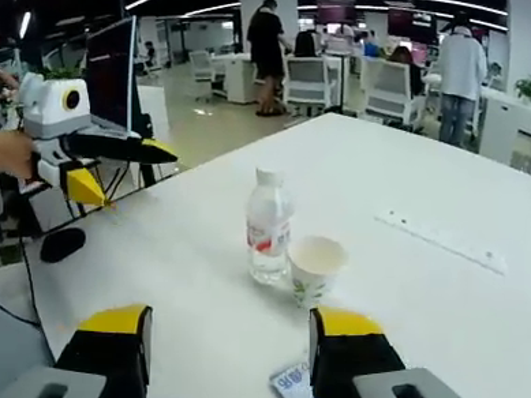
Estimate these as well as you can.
The bottle @ (x=270, y=205) measures 2.1 inches across.
The range from the camera to the paper cup @ (x=318, y=256) is 13.1 inches.
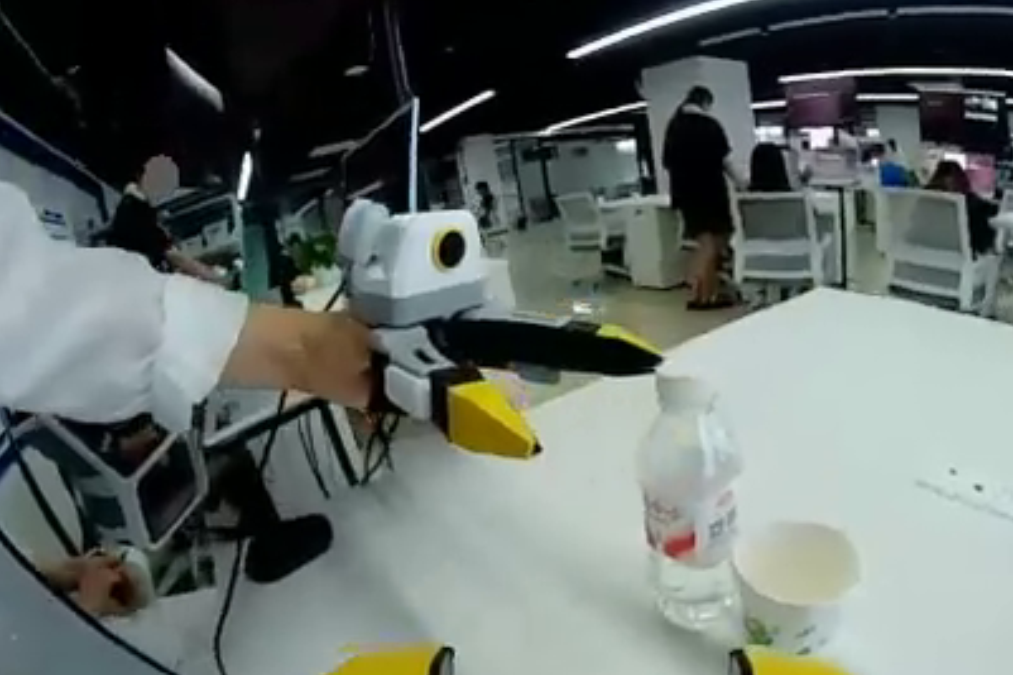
The range from the camera to the paper cup @ (x=794, y=567) is 10.5 inches.
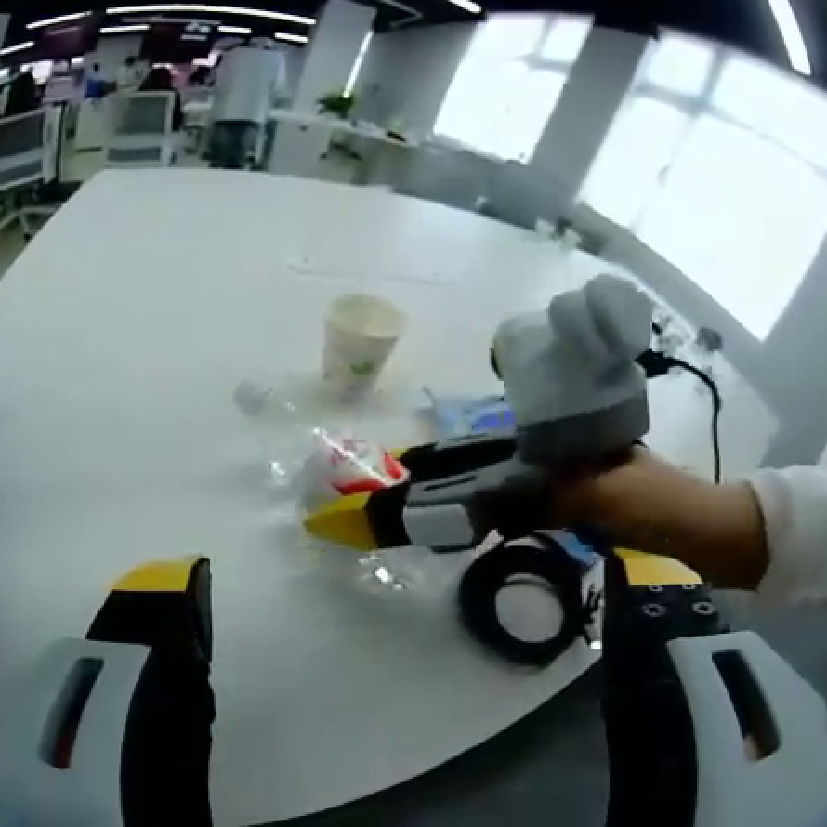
The range from the camera to the paper cup @ (x=365, y=326) is 13.8 inches.
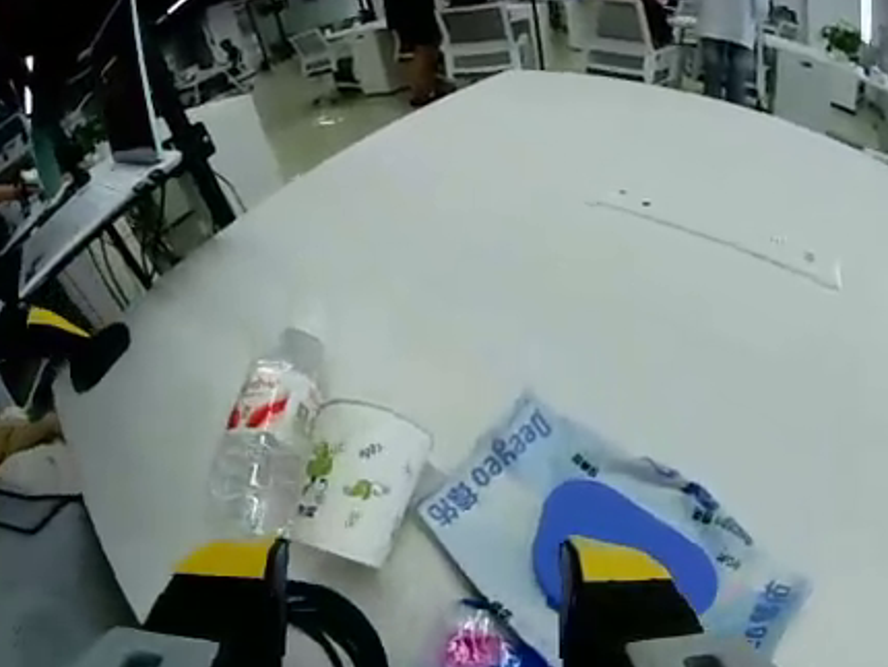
The range from the camera to the bottle @ (x=259, y=473) is 9.2 inches.
